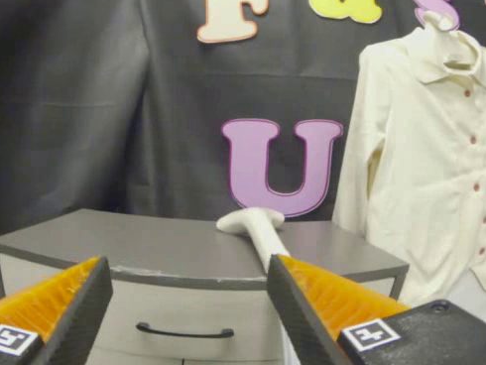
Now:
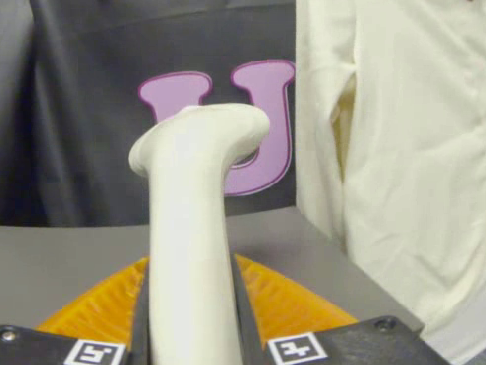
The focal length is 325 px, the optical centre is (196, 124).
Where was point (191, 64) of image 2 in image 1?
[266, 114]
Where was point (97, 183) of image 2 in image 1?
[173, 191]
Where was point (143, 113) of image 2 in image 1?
[222, 145]
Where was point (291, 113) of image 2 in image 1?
[336, 158]
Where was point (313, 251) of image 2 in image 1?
[341, 238]
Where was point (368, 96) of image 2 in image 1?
[389, 152]
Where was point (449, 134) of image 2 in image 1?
[434, 180]
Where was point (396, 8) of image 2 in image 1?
[415, 101]
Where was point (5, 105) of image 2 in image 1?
[120, 120]
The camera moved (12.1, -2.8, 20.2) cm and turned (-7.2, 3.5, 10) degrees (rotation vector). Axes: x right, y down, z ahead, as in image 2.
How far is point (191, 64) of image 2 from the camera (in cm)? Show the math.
In image 1: (266, 114)
Lens distortion: too large to triangulate
Depth ≈ 63.4 cm
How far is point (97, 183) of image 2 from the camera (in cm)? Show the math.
In image 1: (173, 191)
Lens distortion: too large to triangulate
Depth ≈ 66.3 cm
